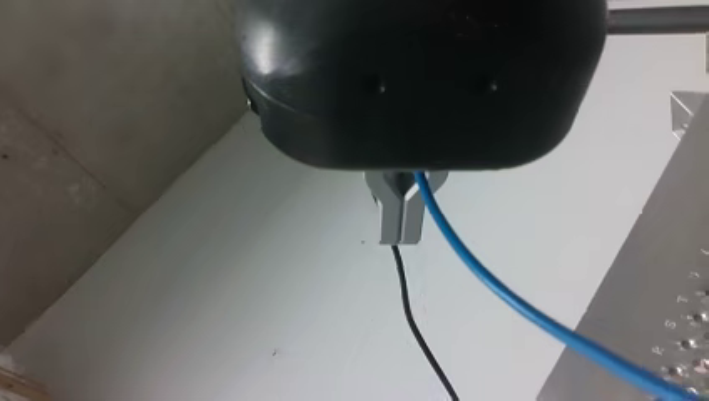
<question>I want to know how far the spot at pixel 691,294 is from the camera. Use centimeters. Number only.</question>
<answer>32.3</answer>
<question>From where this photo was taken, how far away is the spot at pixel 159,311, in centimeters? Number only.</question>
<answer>169.4</answer>
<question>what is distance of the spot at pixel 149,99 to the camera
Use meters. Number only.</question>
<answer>2.102</answer>
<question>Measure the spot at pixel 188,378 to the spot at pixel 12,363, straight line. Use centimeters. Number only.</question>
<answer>64.9</answer>
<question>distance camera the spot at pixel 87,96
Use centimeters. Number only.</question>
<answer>194.4</answer>
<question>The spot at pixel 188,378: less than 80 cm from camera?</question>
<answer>No.</answer>
